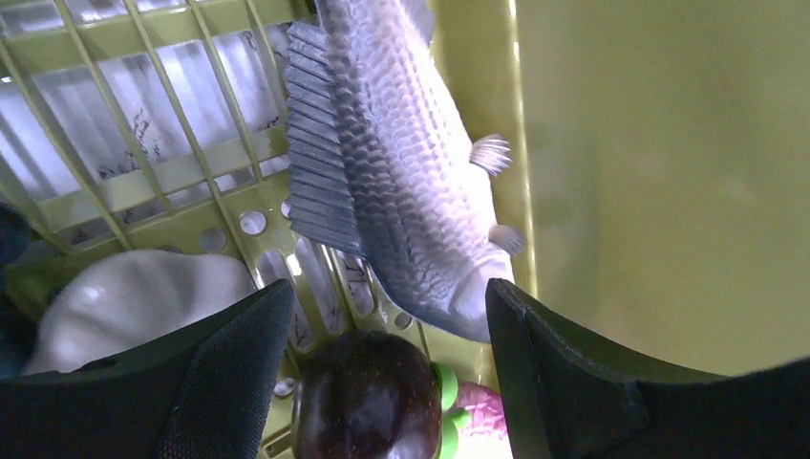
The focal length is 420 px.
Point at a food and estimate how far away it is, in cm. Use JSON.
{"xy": [367, 406], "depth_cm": 14.4}
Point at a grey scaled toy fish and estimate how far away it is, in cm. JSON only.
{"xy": [389, 201], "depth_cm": 14.1}
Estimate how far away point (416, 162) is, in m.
0.139
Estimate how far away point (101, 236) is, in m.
0.133
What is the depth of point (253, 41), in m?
0.136
